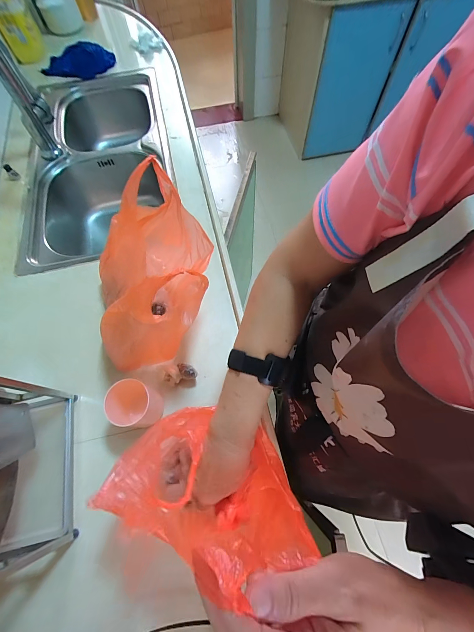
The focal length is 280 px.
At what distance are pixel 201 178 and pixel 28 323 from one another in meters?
0.52

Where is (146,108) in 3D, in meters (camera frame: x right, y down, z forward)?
(-0.292, -0.672, 0.894)

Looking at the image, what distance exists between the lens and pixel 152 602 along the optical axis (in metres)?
0.39

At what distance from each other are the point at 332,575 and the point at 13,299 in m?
0.68

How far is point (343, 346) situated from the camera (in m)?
0.29

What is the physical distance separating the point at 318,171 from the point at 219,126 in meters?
0.70

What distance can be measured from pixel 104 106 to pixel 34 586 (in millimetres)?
1149

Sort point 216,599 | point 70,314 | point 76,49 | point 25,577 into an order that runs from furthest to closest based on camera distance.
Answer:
point 76,49, point 70,314, point 25,577, point 216,599

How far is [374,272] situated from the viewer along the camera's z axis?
221 mm

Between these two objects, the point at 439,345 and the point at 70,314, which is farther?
the point at 70,314

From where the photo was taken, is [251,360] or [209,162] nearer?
[251,360]

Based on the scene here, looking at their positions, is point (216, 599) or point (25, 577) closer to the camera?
point (216, 599)

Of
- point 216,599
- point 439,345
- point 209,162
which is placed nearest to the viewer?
point 216,599

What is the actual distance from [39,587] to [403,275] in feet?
2.06

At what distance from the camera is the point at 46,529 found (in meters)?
0.41

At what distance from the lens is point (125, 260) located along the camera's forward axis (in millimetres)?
457

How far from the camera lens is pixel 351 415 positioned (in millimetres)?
248

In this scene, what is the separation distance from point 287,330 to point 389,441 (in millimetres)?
149

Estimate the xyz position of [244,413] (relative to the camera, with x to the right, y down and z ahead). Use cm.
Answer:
(0.8, 11.6, 32.7)

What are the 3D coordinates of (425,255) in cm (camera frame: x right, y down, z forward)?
(12.7, -4.1, 18.6)

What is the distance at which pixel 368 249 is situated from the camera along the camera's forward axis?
0.814ft

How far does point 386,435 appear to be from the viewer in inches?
8.65

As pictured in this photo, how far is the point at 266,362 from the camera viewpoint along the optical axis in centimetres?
32.6
